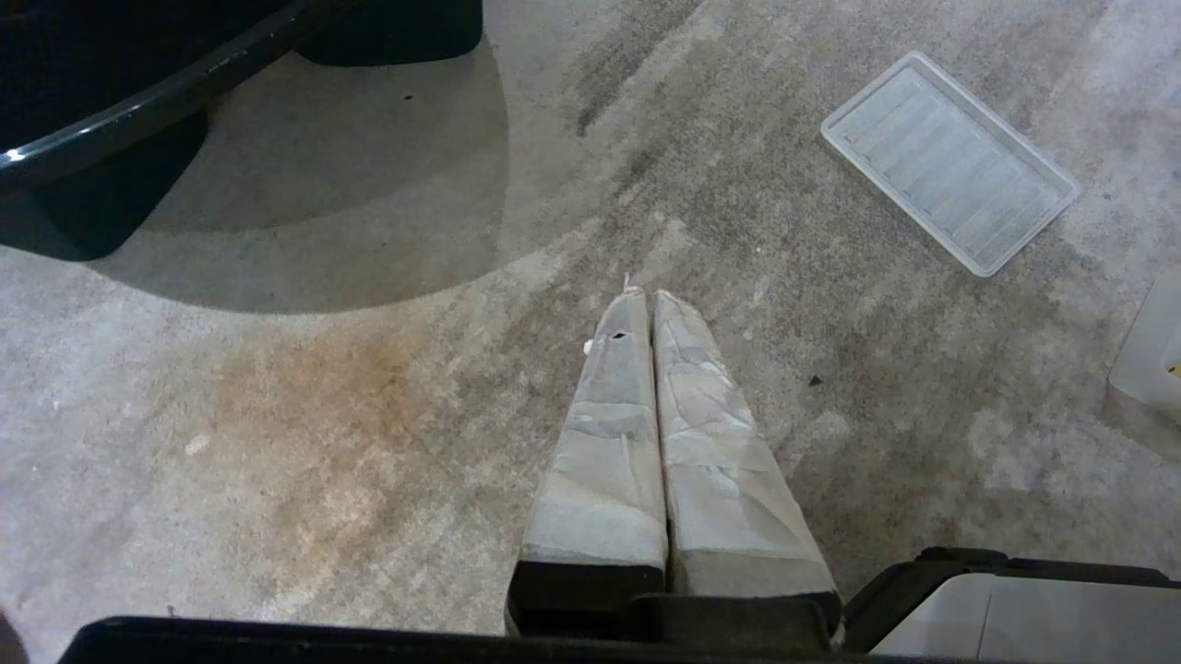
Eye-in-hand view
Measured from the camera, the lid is 28.7 inches away.
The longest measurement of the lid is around 10.7 inches.
